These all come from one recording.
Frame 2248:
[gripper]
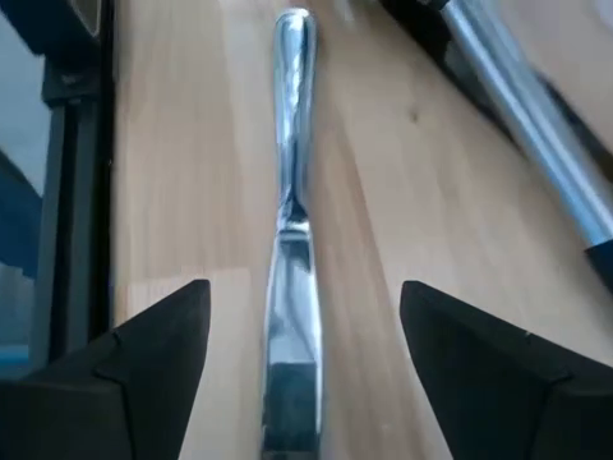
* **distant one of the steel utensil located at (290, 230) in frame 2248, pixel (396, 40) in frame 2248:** pixel (396, 40) in frame 2248
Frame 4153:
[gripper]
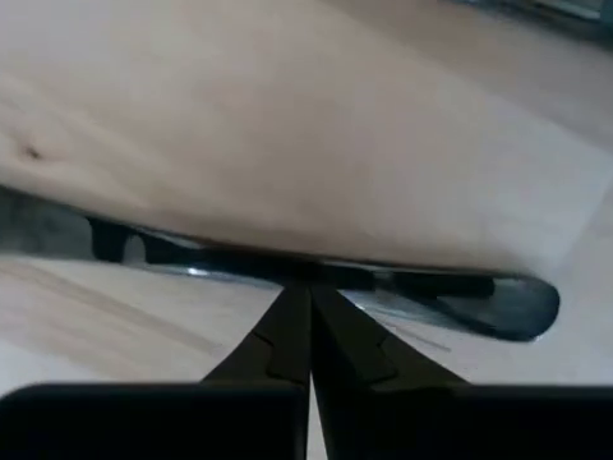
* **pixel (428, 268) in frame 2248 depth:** 153 mm
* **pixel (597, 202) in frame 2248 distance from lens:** 148 mm
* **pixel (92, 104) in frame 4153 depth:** 100 mm
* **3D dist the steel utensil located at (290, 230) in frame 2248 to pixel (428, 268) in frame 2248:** 51 mm
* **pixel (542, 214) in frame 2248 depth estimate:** 163 mm
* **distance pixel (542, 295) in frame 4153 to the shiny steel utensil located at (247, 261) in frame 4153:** 83 mm
